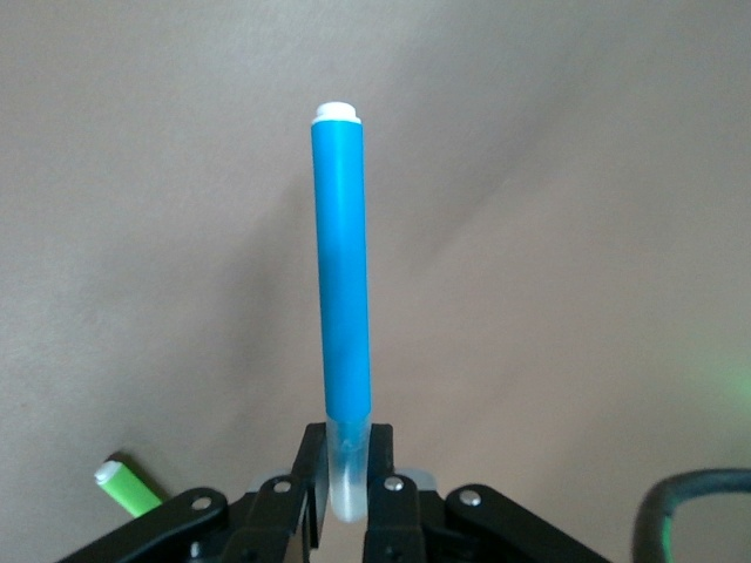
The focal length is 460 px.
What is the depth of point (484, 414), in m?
0.34
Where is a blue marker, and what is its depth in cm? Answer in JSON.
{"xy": [337, 128], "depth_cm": 12.2}
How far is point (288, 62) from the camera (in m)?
0.24
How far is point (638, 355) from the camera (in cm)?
36.3
